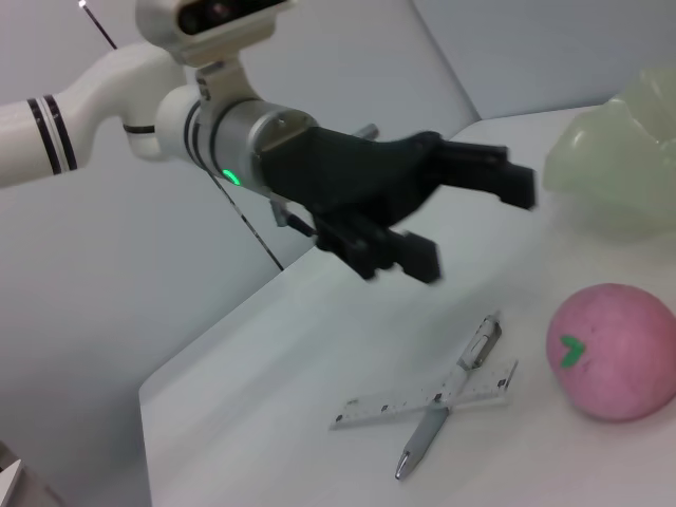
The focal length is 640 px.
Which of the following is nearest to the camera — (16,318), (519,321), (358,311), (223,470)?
(519,321)

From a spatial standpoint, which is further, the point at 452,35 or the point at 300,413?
the point at 452,35

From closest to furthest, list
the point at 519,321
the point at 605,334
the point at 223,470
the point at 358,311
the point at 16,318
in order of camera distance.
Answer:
the point at 605,334 < the point at 519,321 < the point at 223,470 < the point at 358,311 < the point at 16,318

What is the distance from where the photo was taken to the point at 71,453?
80.7 centimetres

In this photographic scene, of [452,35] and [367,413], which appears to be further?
[452,35]

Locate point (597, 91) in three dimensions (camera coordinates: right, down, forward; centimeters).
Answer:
(27.4, -17.8, 70.2)

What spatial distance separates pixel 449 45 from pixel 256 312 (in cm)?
44.0

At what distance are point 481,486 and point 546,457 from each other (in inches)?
1.47

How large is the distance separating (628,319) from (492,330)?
142 millimetres

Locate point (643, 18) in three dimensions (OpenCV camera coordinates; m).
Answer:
(0.274, -0.217, 0.593)

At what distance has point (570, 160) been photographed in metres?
0.515

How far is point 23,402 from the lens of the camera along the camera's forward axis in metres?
0.780

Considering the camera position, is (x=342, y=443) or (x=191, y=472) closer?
(x=342, y=443)

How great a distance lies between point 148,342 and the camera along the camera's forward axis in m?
0.829

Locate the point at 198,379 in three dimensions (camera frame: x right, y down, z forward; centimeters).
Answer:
(-16.4, 13.9, 71.7)

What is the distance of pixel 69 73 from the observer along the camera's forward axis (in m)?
0.762

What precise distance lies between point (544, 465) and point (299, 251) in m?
0.609

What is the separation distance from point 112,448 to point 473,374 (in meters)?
0.586

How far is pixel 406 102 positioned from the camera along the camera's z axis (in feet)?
2.954

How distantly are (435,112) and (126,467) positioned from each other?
637 millimetres

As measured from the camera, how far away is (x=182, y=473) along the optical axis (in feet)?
1.798

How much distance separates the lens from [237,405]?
601 millimetres

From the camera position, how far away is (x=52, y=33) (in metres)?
0.754
